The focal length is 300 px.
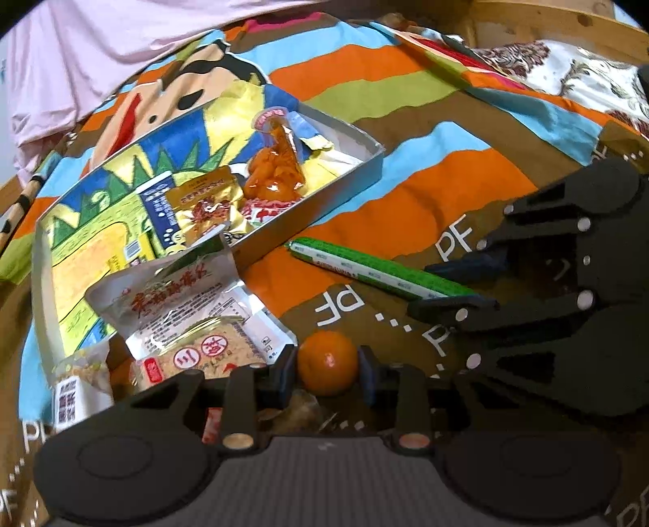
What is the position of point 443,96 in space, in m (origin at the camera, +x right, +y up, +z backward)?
(0.149, 0.237, -0.312)

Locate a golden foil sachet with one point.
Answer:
(207, 203)

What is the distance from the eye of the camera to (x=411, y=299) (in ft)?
0.57

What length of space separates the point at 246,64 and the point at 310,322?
42.0 centimetres

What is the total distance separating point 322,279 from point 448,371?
103 mm

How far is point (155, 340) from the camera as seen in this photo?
17.5 cm

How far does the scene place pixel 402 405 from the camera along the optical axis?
3.03 inches

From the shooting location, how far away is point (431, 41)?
1.222 feet

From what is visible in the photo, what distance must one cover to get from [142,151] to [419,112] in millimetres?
346

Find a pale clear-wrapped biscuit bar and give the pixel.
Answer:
(203, 357)

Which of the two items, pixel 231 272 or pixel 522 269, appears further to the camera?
pixel 231 272

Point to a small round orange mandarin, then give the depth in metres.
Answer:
(327, 362), 0.138 metres

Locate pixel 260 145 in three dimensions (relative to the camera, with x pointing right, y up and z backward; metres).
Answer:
(-0.076, 0.154, -0.312)

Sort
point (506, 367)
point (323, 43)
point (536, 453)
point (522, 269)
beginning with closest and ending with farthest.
point (536, 453), point (506, 367), point (522, 269), point (323, 43)

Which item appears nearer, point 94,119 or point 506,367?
point 506,367

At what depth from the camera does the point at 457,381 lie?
0.291ft

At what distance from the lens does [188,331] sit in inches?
7.13

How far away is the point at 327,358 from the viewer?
0.14 m

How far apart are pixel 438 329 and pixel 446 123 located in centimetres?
23.4

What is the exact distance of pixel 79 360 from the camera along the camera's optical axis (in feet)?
0.44
